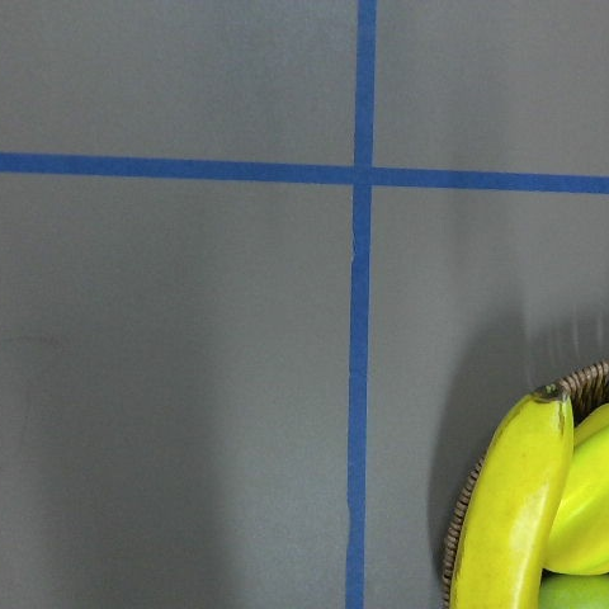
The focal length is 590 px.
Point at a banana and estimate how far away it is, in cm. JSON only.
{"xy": [520, 481], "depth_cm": 25.8}
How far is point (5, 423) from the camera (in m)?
0.299
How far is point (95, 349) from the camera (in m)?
0.303
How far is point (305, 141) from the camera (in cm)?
31.3
